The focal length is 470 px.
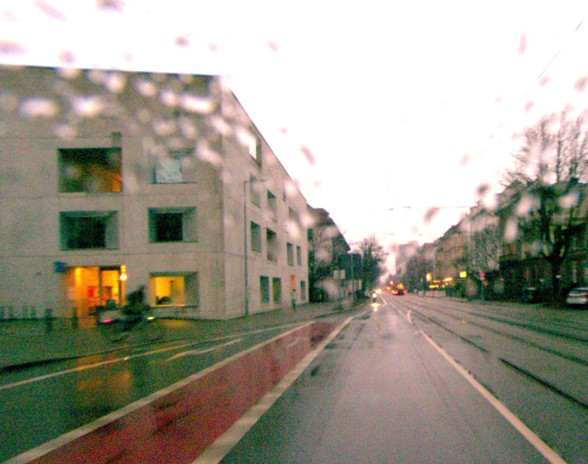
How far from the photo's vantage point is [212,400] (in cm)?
755

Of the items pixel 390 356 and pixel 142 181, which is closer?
pixel 390 356

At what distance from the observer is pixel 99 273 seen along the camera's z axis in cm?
3054

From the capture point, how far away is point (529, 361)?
9.59 metres

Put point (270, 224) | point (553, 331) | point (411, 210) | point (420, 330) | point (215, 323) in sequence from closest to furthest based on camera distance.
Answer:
point (553, 331)
point (420, 330)
point (411, 210)
point (215, 323)
point (270, 224)

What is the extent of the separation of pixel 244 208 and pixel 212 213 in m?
3.95

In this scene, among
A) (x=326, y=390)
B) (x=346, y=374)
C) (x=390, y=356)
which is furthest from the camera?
(x=390, y=356)

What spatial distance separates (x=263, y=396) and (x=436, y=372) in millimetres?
3618

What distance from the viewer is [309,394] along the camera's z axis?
24.4 feet

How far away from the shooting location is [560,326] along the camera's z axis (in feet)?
57.6

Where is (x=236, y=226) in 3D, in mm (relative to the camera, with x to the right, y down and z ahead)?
(-3074, -190, 29590)

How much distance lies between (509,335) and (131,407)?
1246 cm

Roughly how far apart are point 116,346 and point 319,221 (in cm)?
5189

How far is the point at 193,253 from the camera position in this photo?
27.7 m

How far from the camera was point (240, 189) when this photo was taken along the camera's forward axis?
101 ft

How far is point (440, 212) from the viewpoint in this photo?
77.3 feet

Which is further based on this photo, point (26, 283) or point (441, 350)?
point (26, 283)

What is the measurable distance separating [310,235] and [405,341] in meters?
42.5

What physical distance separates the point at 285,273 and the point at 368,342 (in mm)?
28618

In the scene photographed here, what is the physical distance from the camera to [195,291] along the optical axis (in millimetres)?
27738

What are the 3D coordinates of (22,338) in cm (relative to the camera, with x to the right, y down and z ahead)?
(-939, 395, 1876)

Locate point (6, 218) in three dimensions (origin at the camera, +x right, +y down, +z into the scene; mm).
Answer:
(-15257, -468, 29970)

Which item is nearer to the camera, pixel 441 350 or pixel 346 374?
pixel 346 374
